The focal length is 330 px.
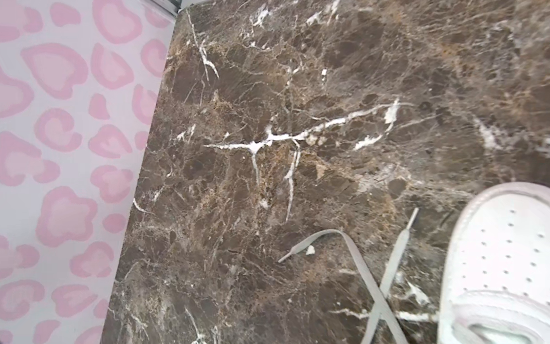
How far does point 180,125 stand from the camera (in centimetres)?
52.6

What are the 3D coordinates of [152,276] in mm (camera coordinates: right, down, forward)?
(-166, 141, 495)

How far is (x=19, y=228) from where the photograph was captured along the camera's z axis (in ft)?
1.85

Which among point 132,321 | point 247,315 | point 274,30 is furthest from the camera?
point 132,321

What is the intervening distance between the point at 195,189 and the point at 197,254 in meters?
0.08

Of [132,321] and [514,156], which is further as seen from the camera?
[132,321]

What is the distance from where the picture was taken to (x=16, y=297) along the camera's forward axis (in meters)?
0.57

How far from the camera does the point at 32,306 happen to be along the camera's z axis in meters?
0.58

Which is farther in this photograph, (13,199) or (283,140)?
(13,199)

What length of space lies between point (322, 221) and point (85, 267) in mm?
488

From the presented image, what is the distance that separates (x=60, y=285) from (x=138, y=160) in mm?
227

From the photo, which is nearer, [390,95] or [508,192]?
[508,192]

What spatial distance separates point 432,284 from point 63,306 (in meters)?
0.61

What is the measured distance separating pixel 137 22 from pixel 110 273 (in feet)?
1.35

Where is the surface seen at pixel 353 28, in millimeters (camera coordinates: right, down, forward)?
(83, -135, 337)

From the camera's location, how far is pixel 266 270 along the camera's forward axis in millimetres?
347

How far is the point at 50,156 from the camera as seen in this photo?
582mm

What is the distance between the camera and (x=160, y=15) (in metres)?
0.66

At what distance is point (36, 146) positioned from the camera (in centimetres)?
57.1

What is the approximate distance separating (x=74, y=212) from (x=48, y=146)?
101 millimetres

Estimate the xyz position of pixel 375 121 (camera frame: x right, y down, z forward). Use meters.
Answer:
(0.094, -0.043, 0.293)

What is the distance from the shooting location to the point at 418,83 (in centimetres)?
27.2

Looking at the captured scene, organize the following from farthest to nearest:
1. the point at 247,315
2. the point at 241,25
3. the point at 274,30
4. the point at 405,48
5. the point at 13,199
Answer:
1. the point at 13,199
2. the point at 241,25
3. the point at 274,30
4. the point at 247,315
5. the point at 405,48
